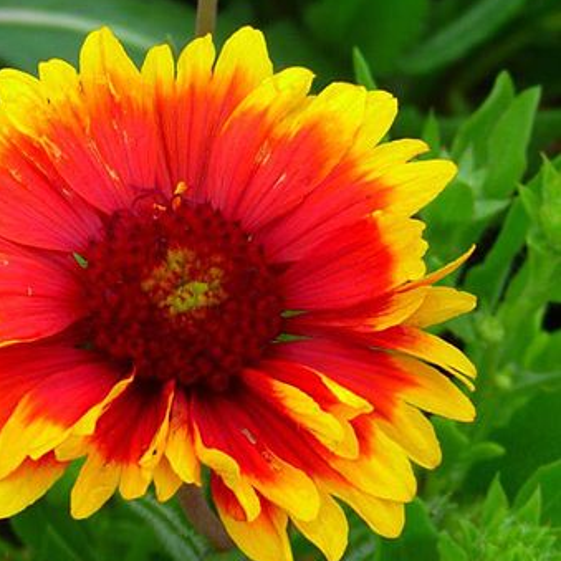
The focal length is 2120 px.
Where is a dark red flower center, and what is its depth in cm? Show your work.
Position in the image: (182, 293)
Edges: (91, 247), (270, 341)
Size in the image = sqrt((270 - 91)**2 + (341 - 247)**2) = 202 px
Real size ~ 2.4 cm
Depth = focal length * real size / size in the image = 2120 * 2.4 / 202 = 25.2 cm
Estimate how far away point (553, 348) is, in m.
0.324
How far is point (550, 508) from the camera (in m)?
0.276
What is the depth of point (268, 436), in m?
0.238
